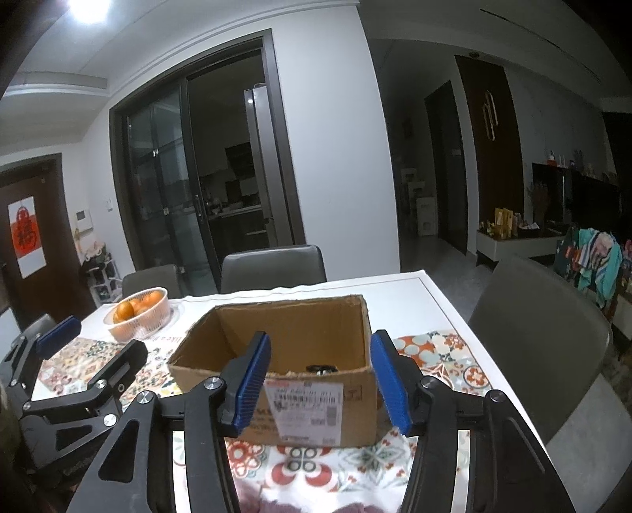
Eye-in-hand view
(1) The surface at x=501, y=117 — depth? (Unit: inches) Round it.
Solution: 62 inches
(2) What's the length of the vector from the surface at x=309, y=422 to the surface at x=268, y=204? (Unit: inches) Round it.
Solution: 63 inches
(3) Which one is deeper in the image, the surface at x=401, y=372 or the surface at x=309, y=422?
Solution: the surface at x=309, y=422
